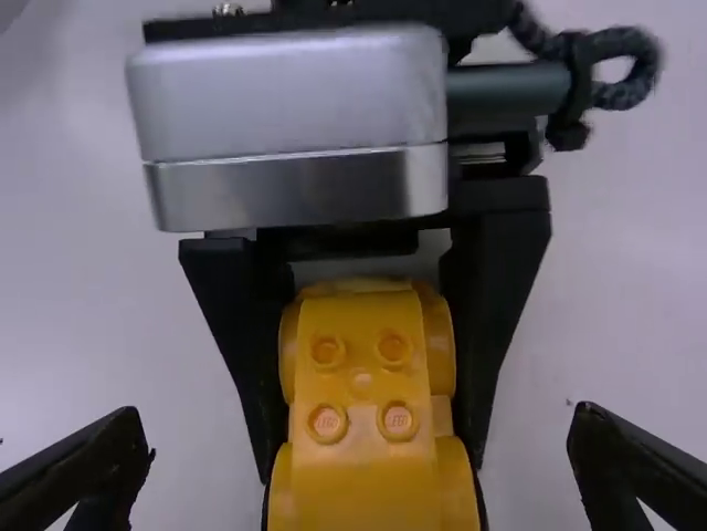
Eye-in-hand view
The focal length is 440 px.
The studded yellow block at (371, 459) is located 1 centimetre from the end effector's fingertips.
